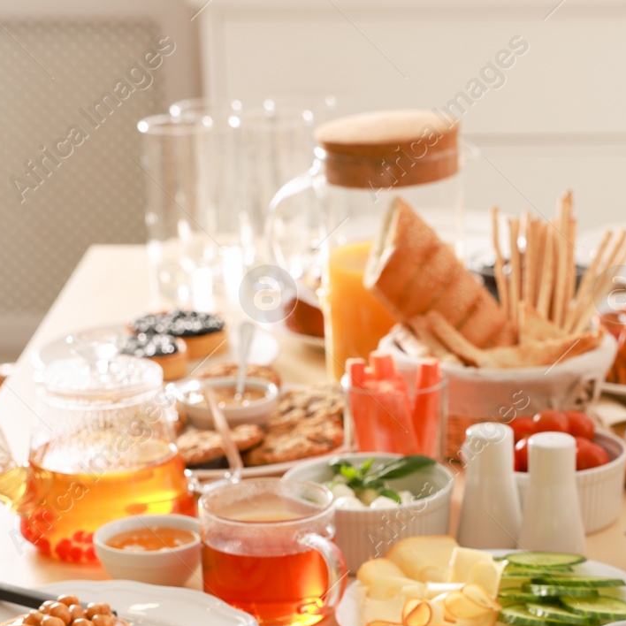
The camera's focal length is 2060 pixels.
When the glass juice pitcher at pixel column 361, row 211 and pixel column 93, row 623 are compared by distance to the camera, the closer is pixel column 93, row 623.
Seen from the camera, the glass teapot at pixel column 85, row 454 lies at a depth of 1.6 meters.
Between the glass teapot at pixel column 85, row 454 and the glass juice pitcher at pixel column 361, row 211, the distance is 0.5 meters.
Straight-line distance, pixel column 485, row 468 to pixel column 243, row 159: 0.8 meters.
